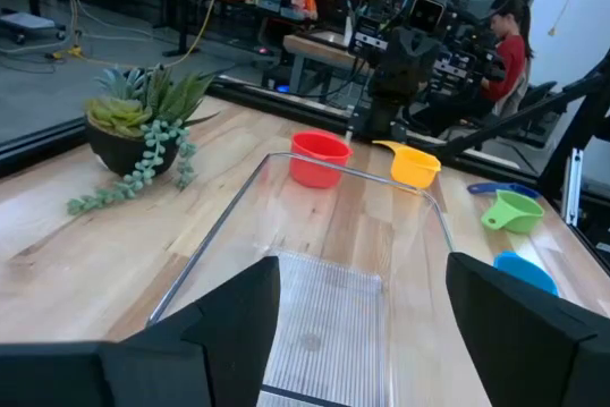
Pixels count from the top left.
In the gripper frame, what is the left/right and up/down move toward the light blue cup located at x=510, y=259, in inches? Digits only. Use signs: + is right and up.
7.6, -5.5
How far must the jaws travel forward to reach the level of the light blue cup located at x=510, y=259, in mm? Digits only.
272
